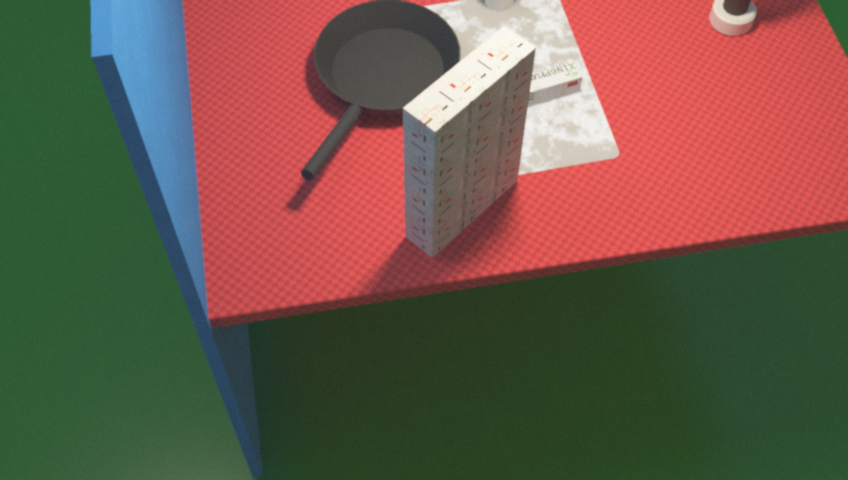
Given 91 cm, is the pan at (379, 62) nearer the camera than that?
A) Yes B) No
Answer: B) No
Given 100 cm, is the box at (465, 140) nearer the camera than that?
A) No B) Yes
Answer: A) No
Given 70 cm, is the surface at (328, 33) nearer the camera than that?
A) No B) Yes
Answer: A) No
Given 270 cm, is the surface at (287, 473) nearer the camera than that?
A) Yes B) No
Answer: A) Yes
Given 90 cm, is the surface at (401, 88) nearer the camera than that?
A) Yes B) No
Answer: B) No
Given 100 cm, is the surface at (468, 309) nearer the camera than that?
A) Yes B) No
Answer: B) No
